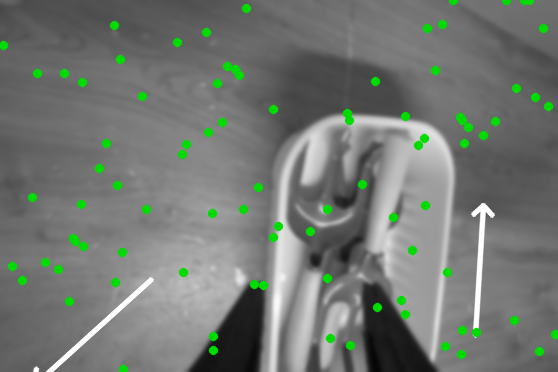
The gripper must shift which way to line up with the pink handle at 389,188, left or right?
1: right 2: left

1

